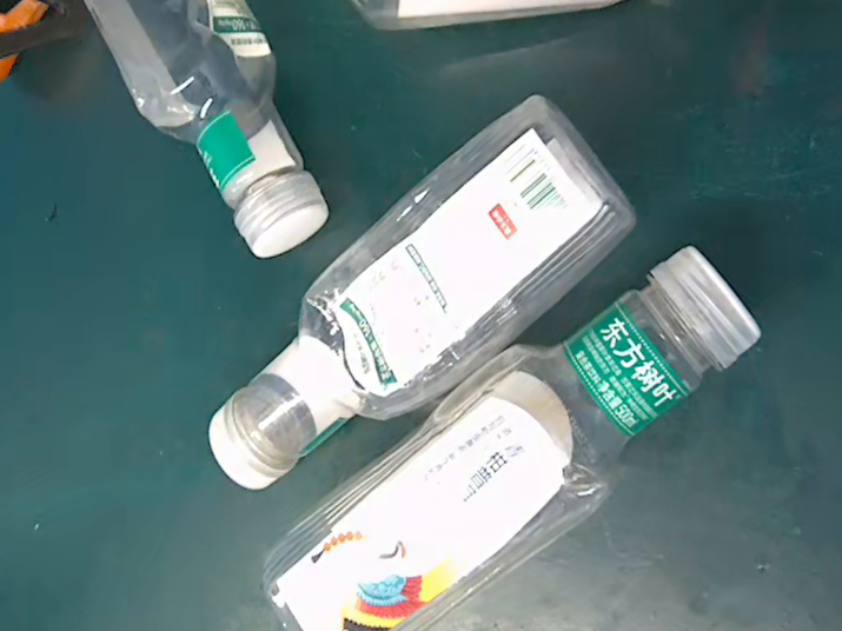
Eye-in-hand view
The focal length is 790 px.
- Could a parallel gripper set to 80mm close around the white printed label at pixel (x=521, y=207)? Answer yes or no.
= yes
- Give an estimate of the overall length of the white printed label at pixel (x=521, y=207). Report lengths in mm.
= 113
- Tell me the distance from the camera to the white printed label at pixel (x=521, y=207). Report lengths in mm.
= 289
